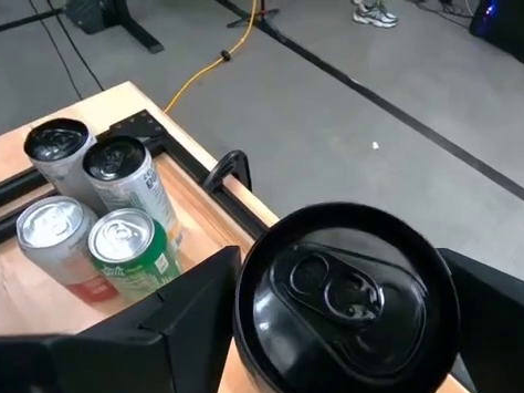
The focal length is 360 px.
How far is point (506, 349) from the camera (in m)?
0.073
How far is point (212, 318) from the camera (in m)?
0.080
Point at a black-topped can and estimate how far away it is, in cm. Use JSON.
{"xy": [119, 167], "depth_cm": 31.9}
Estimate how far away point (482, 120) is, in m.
1.949
